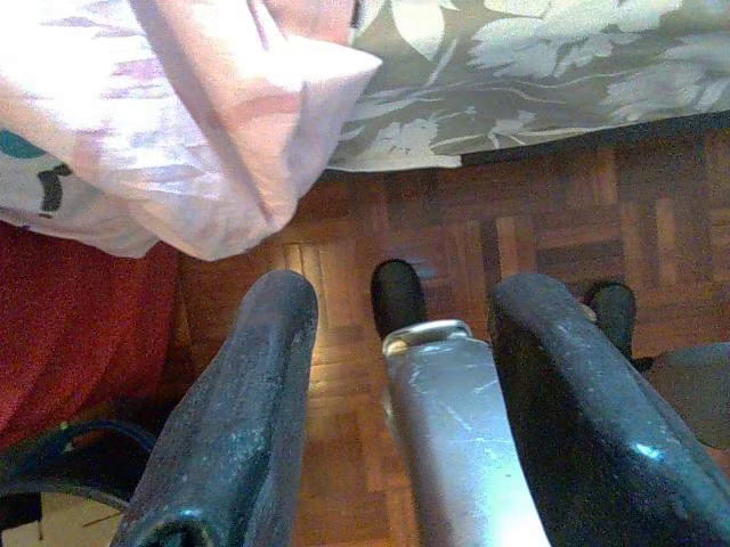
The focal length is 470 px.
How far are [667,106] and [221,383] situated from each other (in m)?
0.43

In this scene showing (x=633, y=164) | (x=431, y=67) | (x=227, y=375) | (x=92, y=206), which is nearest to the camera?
(x=227, y=375)

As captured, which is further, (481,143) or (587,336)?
(481,143)

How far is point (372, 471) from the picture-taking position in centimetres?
71.7

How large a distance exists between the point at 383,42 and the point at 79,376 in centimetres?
44.3

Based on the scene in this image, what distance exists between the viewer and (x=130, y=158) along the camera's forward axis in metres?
0.19

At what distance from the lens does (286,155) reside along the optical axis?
23.5cm

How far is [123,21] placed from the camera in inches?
6.72

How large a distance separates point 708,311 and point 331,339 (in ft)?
1.86

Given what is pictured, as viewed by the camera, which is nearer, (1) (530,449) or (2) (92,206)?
(1) (530,449)

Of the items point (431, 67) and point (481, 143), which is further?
point (481, 143)

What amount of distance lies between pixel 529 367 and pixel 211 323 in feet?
2.16

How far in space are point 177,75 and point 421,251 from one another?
0.51 m

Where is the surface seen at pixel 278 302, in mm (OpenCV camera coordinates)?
(-17, 5, 86)

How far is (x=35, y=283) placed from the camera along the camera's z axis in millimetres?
391

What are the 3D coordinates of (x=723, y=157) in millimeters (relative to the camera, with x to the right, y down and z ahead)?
(508, -166, 648)

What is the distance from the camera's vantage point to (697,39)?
273 millimetres

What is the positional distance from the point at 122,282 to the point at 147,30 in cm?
40.3

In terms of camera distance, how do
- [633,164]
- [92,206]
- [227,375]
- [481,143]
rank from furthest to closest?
[633,164] → [481,143] → [92,206] → [227,375]

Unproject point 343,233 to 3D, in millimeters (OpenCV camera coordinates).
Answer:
(-36, -59, 664)

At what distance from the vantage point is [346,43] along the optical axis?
227 millimetres

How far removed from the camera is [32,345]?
1.287 feet

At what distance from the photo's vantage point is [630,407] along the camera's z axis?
6.0 cm
